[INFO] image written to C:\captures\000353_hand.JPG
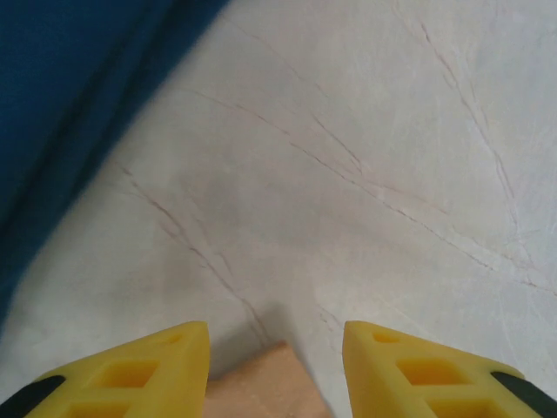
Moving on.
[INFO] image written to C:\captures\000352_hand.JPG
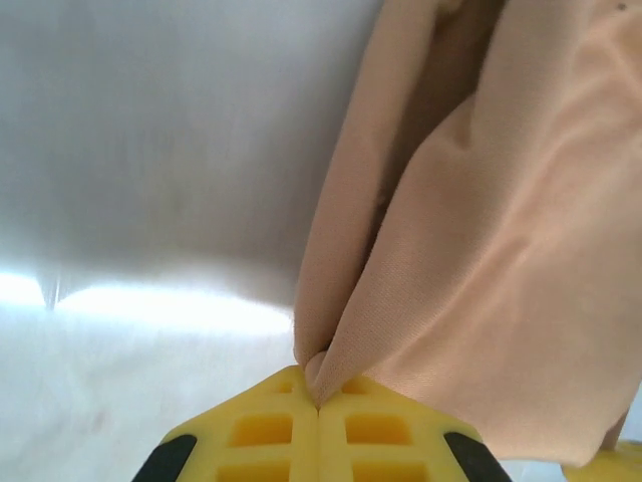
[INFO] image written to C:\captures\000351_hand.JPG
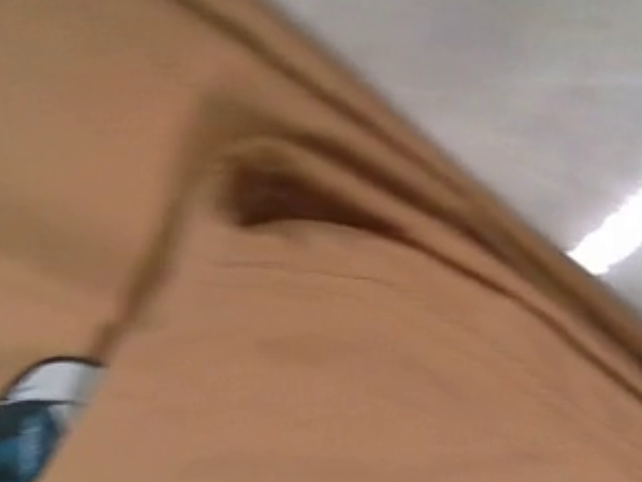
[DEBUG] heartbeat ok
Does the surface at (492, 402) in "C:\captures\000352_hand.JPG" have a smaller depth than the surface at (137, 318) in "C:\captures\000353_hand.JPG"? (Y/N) N
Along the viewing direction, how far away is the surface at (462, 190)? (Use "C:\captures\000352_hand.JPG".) 4.0 inches
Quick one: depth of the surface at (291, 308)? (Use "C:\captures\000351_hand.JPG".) 6.7 inches
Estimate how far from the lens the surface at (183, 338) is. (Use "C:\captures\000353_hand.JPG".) 3.1 inches
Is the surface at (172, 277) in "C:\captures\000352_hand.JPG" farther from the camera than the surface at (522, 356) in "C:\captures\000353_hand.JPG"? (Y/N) N
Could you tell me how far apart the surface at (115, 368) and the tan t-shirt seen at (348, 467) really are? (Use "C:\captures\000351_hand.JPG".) 2.1 inches
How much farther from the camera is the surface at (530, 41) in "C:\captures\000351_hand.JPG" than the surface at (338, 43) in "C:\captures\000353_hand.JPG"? 1.0 inches
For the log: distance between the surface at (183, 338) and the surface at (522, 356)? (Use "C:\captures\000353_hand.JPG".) 5.4 inches
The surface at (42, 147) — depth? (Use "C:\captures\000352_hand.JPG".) 3.4 inches
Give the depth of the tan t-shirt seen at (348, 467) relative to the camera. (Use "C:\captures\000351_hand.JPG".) 7.3 inches
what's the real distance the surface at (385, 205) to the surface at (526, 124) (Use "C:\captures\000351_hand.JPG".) 1.1 inches
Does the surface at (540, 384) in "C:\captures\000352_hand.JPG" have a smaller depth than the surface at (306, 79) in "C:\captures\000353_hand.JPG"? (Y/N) N
